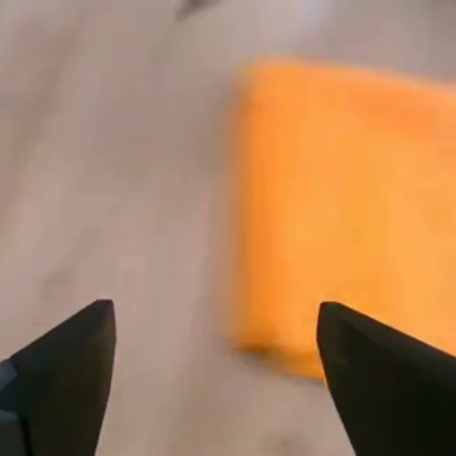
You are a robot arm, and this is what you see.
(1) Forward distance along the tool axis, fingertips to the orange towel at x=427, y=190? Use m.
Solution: 0.126
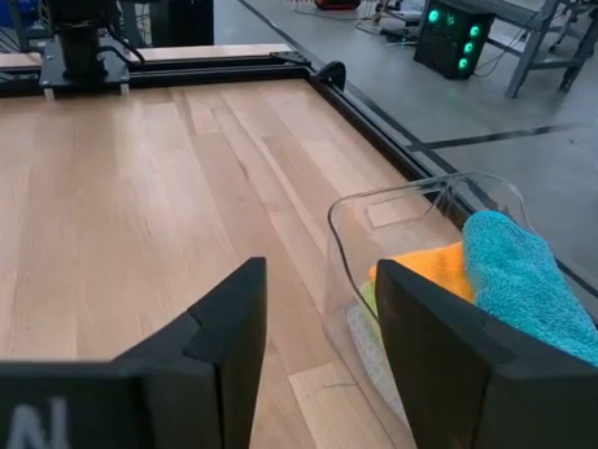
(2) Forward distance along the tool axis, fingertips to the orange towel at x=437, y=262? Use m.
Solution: 0.185
